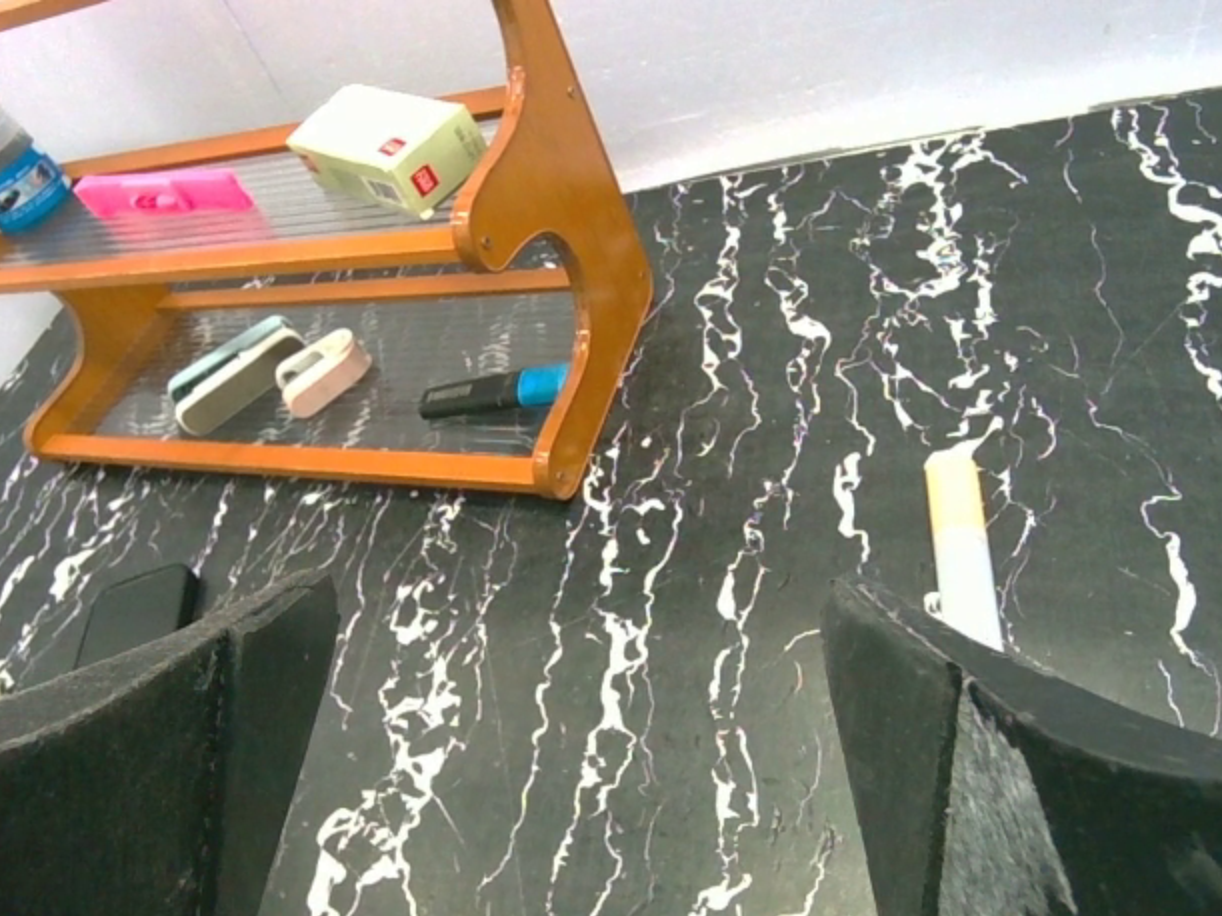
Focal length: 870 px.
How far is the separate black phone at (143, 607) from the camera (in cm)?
58.5
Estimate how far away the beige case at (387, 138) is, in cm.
45.9
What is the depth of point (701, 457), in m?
0.50
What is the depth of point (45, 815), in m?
0.07
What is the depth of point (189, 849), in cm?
9.9
